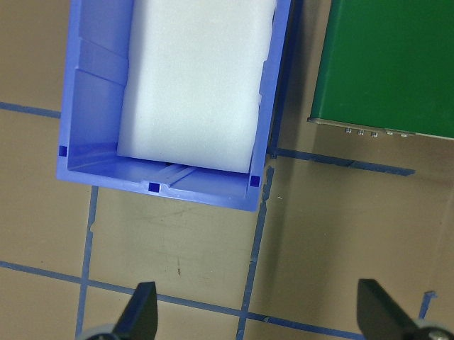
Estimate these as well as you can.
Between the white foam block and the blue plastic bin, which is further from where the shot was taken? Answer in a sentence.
Of the blue plastic bin and the white foam block, the one with the larger depth is the white foam block.
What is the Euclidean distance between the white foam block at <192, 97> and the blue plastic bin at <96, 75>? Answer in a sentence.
The blue plastic bin at <96, 75> lies at a distance from the white foam block at <192, 97> of about 11.3cm.
